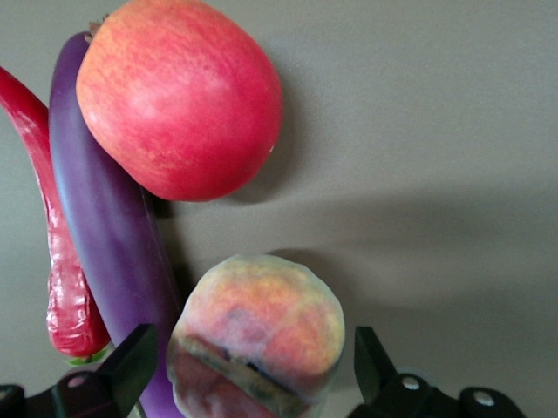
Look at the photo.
Measured from the camera, the closer of pixel column 32, row 399 and pixel column 517, row 92 is pixel column 32, row 399.
Between pixel column 195, row 198 and pixel column 457, row 172, the lens is nearest to pixel column 195, row 198.
Pixel column 457, row 172 and pixel column 320, row 404 sit about 0.12 metres from each other.
From pixel column 32, row 399 to pixel column 195, row 198 it is 0.08 metres.
The camera sees pixel column 409, row 108 at a depth of 0.16 metres.
